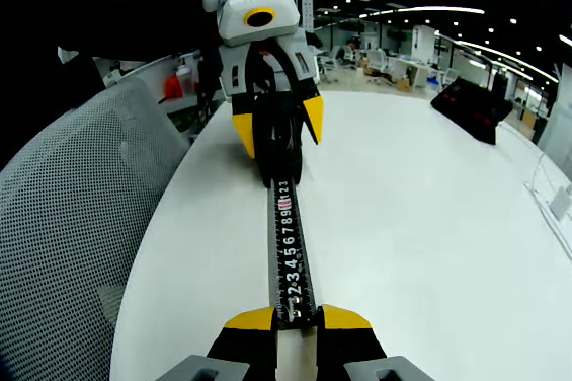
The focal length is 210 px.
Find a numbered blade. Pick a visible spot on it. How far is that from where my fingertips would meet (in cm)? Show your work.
Where the fingertips would meet: at (303, 298), depth: about 12.5 cm
Numbered blade: at (292, 287), depth: about 12.8 cm
Ahead = object depth - fingertip depth = 12.8 - 12.5 = 0.3 cm
Right of the fingertips: about -0.7 cm
Down from the fingertips: about -0.7 cm
Total distance = sqrt(ahead^2 + right^2 + down^2) = sqrt(0.3^2 + (-0.7)^2 + (-0.7)^2) = 1.0 cm
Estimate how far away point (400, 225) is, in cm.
17.8
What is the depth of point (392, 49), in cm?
394.7
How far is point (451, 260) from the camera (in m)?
0.146
